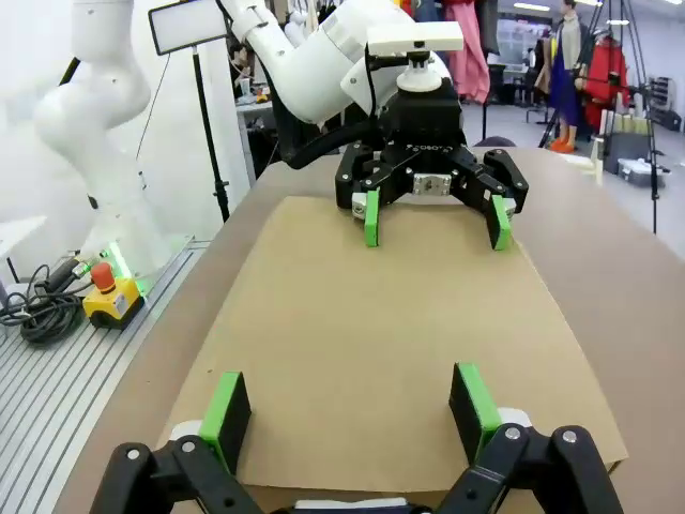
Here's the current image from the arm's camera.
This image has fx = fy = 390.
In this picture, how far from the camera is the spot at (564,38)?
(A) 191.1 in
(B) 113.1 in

(B)

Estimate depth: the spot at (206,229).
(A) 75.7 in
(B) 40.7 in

(A)

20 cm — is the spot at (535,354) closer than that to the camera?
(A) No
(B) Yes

(B)

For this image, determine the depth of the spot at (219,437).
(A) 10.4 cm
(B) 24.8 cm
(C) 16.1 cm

(A)

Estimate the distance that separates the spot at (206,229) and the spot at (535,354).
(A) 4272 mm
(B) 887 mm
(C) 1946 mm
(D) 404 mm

(C)

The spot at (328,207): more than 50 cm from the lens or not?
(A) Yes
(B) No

(B)

